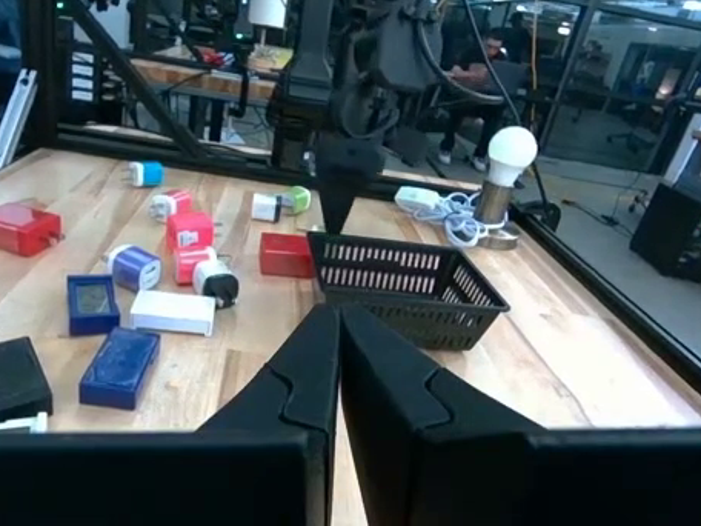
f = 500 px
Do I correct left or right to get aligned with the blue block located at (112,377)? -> left
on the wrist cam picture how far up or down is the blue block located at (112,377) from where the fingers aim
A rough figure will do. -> 5 in down
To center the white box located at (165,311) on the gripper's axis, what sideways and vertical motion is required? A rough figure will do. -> 5 in to the left, 5 in down
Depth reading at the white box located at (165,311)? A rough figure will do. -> 15 in
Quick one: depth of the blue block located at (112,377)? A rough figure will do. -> 12 in
